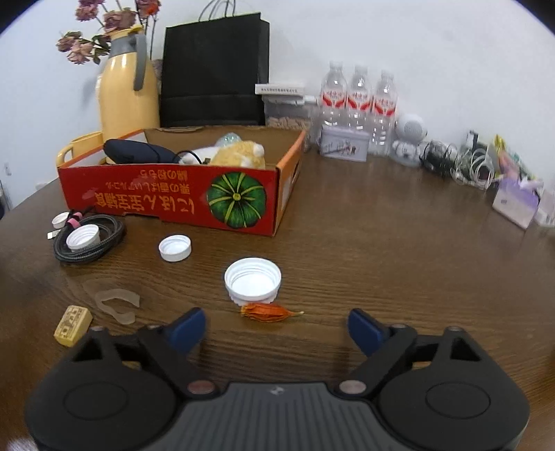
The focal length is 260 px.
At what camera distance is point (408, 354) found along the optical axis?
0.073 m

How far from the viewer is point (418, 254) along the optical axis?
0.247 m

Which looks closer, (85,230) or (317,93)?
(85,230)

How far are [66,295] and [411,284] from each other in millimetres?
312

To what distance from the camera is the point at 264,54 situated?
46.4cm

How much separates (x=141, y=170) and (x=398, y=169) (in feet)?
1.646

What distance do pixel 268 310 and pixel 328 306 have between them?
48 mm

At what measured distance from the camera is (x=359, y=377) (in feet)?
0.197

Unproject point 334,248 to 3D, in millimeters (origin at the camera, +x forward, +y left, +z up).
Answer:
(248, -55, 2)

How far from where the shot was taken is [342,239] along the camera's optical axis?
0.856 ft

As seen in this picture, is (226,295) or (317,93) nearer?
(226,295)

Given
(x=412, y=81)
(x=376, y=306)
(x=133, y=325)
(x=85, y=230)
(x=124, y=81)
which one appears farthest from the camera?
(x=412, y=81)

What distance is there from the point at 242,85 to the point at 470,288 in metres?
0.553

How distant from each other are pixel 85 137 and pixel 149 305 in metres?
0.595

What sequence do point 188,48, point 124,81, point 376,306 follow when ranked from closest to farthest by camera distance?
point 376,306 < point 124,81 < point 188,48

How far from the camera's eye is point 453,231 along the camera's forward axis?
297mm

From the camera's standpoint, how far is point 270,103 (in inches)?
19.11

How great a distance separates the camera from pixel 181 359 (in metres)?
0.067

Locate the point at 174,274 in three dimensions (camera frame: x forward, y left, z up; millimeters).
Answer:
(206, 88, -21)

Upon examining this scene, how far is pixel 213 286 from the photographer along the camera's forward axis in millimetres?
198

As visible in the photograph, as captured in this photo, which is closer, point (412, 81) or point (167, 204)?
point (167, 204)

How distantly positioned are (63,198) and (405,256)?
533 mm

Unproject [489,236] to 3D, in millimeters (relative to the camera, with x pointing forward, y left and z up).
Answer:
(296, -324, 21)
